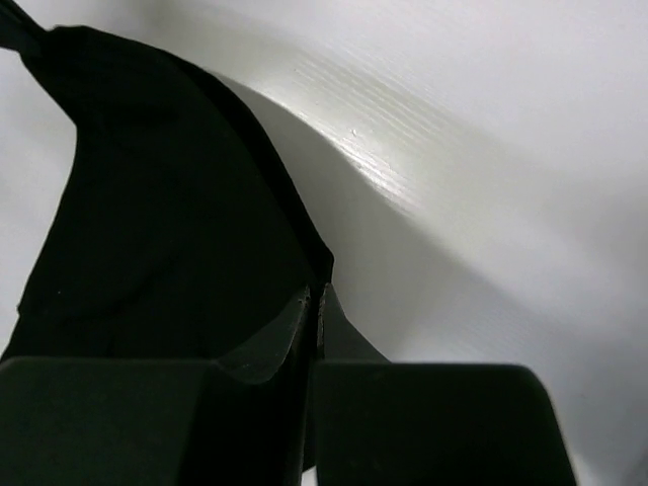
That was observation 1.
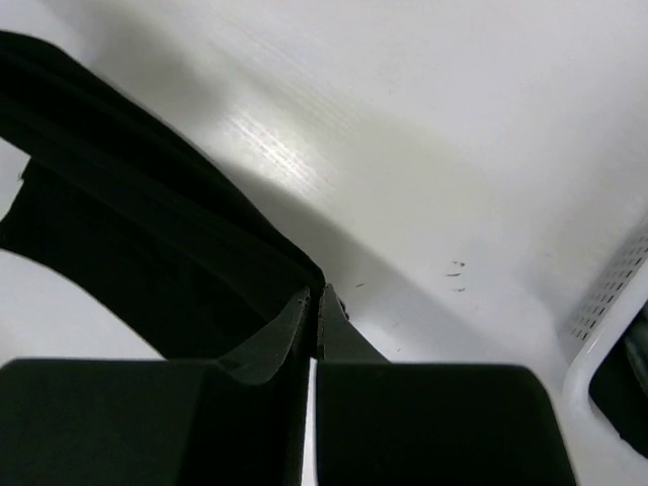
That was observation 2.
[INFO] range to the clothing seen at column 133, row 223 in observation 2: 330 mm
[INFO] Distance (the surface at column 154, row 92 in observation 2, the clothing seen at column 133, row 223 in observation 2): 118 mm
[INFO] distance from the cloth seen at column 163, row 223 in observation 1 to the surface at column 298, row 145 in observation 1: 123 mm
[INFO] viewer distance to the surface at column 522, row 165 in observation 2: 330 mm
